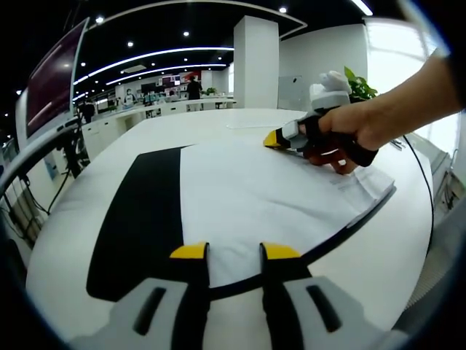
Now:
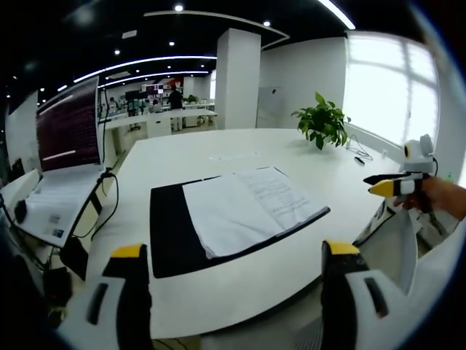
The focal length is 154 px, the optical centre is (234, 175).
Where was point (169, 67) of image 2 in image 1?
[185, 60]
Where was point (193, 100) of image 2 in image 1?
[211, 91]
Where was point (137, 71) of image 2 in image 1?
[153, 64]
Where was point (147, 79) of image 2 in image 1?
[164, 73]
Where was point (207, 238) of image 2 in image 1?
[203, 228]
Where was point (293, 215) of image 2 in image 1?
[361, 189]
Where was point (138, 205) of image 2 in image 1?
[113, 174]
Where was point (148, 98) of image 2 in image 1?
[165, 91]
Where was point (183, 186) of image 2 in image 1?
[182, 149]
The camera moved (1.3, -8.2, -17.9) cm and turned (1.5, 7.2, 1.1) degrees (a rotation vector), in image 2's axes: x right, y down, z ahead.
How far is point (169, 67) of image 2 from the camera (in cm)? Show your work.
In image 1: (185, 60)
Lens distortion: too large to triangulate
Depth ≈ 500.0 cm
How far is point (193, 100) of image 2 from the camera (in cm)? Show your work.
In image 1: (211, 91)
Lens distortion: too large to triangulate
Depth ≈ 516.7 cm
